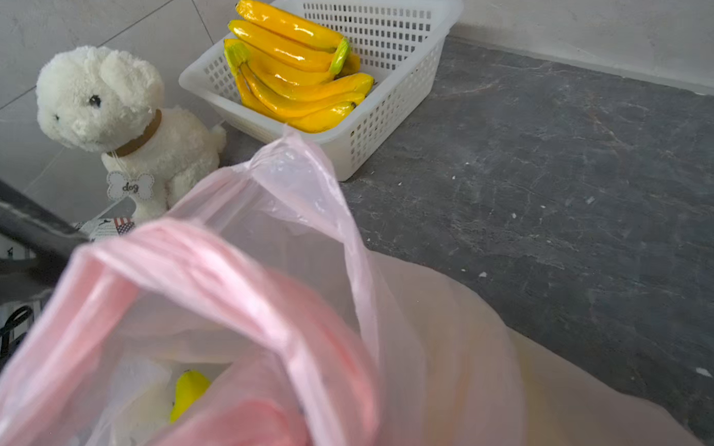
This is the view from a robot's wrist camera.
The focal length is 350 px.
Which is farther from the spot the photo was taken from, the surface at (634, 66) or the surface at (449, 269)?
a. the surface at (634, 66)
b. the surface at (449, 269)
a. the surface at (634, 66)
Which is farther from the spot the photo was taken from, the surface at (447, 129) or the surface at (599, 240)?
a. the surface at (447, 129)
b. the surface at (599, 240)
a. the surface at (447, 129)
Please report the distance between the lens and the surface at (368, 196).
a. 78.5 cm
b. 283.9 cm
c. 41.3 cm
d. 149.3 cm
c. 41.3 cm
I want to know how far the surface at (672, 37) is from the camera.
a. 22.8 cm
b. 42.0 cm
b. 42.0 cm
Please tell me the depth of the surface at (577, 132) as seen from the camera.
a. 40.5 cm
b. 85.1 cm
a. 40.5 cm
If you measured straight from the surface at (634, 66) to the surface at (599, 240) with a ruler, what would you get?
a. 36.4 cm
b. 76.1 cm
c. 25.2 cm
d. 52.7 cm
c. 25.2 cm
